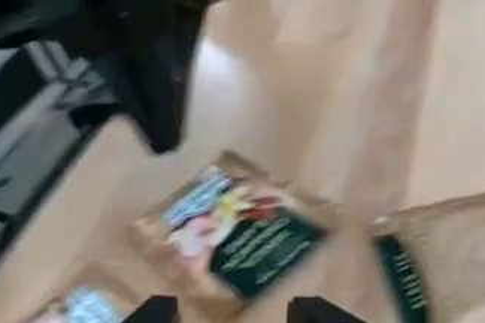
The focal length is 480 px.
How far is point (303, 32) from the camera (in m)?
0.310
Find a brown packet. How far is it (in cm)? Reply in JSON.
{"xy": [238, 226], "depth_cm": 20.7}
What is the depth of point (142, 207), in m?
0.240
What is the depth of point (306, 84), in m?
0.267
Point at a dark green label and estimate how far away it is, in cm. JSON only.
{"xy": [403, 280], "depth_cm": 16.2}
